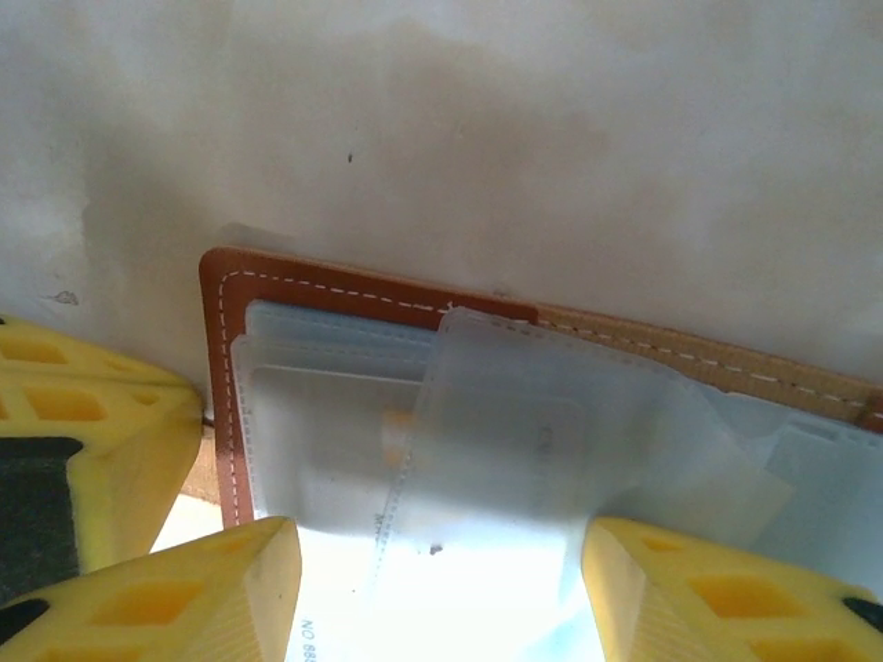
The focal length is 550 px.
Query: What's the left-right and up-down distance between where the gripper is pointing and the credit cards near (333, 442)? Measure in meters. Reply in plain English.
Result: The horizontal and vertical correction to target the credit cards near (333, 442) is 0.019 m left and 0.016 m up.
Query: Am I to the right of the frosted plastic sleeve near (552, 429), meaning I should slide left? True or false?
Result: false
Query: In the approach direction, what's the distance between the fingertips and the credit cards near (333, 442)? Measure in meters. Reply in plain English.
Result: The along-axis distance from the fingertips to the credit cards near (333, 442) works out to 0.008 m.
